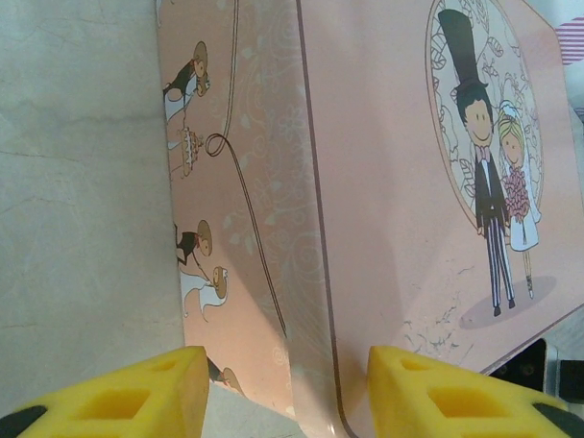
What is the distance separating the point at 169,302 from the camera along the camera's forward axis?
0.150 metres

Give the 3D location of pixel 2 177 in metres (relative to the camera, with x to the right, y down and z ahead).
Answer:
(-0.094, -0.014, 0.120)

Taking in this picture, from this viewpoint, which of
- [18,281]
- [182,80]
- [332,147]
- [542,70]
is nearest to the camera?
[332,147]

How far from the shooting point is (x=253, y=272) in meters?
0.110

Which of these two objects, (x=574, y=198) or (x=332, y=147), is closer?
(x=332, y=147)

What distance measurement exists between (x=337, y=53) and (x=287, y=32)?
0.053 feet

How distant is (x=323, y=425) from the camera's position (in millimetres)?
90

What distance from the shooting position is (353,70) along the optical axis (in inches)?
4.17

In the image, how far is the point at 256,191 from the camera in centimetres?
10.6

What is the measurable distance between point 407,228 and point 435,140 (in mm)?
37

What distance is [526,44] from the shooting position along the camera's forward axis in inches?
8.10

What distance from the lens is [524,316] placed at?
165mm

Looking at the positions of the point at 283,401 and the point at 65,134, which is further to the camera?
the point at 65,134

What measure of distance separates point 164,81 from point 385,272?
117 mm

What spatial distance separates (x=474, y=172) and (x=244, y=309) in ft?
0.336

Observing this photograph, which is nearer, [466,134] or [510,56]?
[466,134]

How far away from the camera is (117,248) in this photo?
140 mm

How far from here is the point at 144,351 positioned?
0.142 m

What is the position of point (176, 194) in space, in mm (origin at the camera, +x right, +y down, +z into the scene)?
(-47, -10, 151)

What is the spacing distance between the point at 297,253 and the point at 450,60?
104 millimetres

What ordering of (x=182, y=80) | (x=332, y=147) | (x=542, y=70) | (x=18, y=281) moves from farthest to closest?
(x=542, y=70) → (x=182, y=80) → (x=18, y=281) → (x=332, y=147)

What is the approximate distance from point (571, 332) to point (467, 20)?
0.485m

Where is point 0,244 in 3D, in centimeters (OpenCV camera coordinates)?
(-9.3, 0.8, 11.7)
